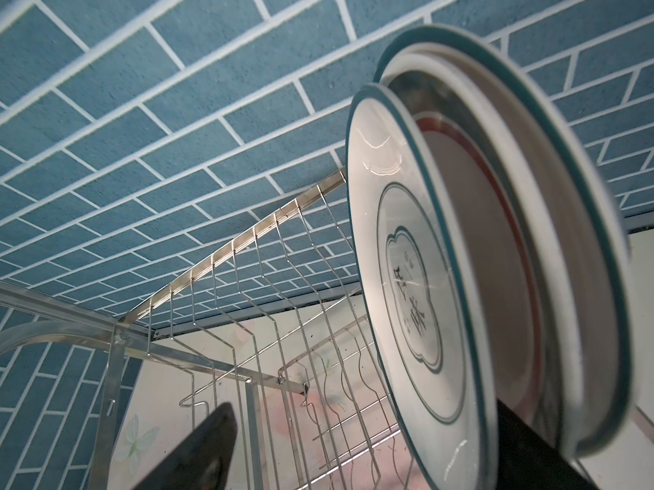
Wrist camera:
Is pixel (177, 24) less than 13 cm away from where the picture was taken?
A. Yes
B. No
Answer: B
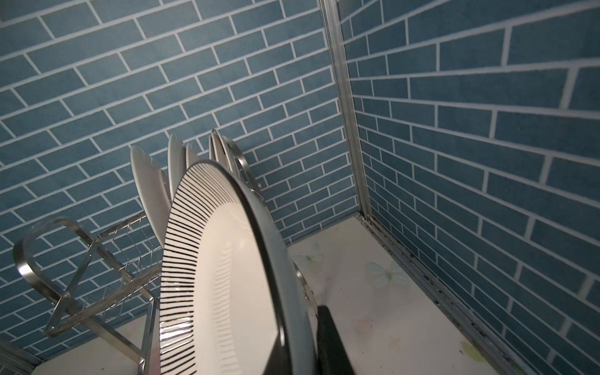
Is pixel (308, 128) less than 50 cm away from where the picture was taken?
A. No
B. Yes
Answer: A
